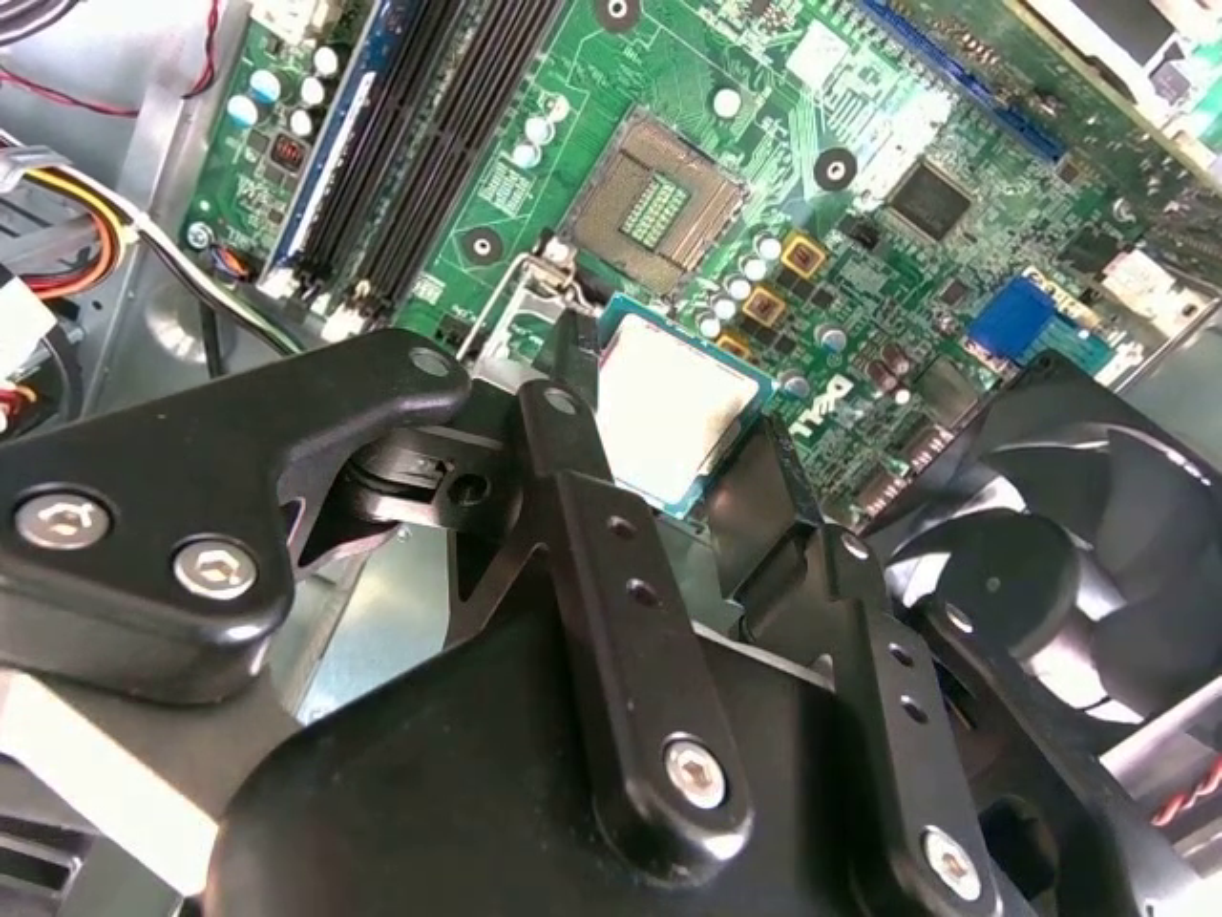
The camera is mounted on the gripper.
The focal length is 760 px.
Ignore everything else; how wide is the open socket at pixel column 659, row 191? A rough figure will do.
4 cm
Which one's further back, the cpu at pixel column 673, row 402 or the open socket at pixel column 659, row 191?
The open socket
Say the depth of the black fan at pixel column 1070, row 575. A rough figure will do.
15 cm
